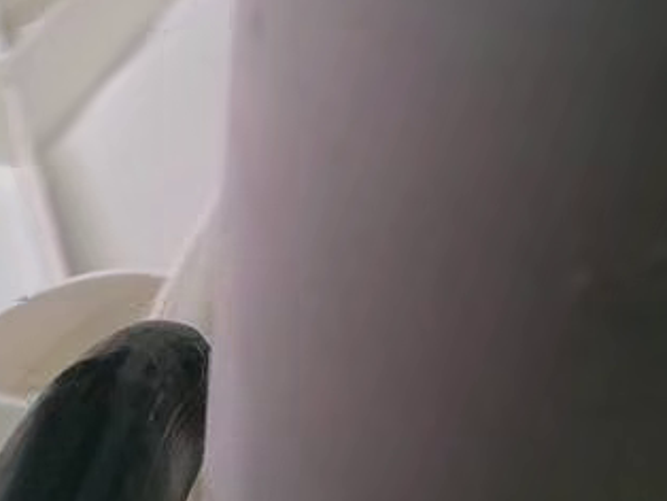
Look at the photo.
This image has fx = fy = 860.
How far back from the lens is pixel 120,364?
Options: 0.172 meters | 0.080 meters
0.080 meters
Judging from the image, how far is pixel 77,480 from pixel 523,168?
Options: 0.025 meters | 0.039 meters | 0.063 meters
0.039 meters
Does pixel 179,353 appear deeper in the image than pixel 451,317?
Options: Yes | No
Yes
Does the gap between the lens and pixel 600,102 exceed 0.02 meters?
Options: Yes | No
Yes
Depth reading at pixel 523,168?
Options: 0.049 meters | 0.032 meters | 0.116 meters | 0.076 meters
0.049 meters
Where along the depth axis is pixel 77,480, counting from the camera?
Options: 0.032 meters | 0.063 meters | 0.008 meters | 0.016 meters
0.063 meters
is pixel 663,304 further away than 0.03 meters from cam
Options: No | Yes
Yes
